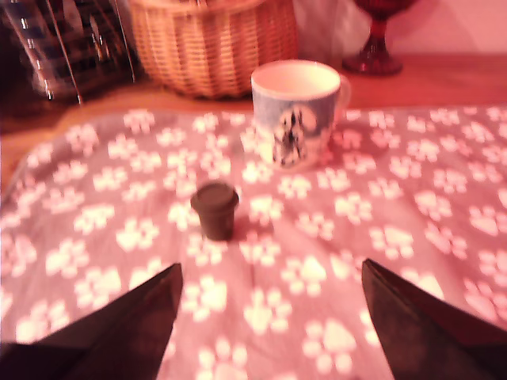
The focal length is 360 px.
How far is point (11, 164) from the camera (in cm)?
37.3
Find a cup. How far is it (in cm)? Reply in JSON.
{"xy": [297, 111], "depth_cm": 31.2}
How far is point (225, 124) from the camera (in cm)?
42.4
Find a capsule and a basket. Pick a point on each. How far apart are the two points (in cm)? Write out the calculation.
Capsule: at (215, 209), depth ~ 25.6 cm
Basket: at (209, 43), depth ~ 42.3 cm
Gap across the image ~ 18.9 cm
Depth gap = 42.3 - 25.6 = 16.7 cm
Straight-line distance = sqrt(gap across the image**2 + depth gap**2) = sqrt(18.9**2 + 16.7**2) = 25.2 cm
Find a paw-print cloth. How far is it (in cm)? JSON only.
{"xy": [333, 262], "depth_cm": 26.6}
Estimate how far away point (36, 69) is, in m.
0.447
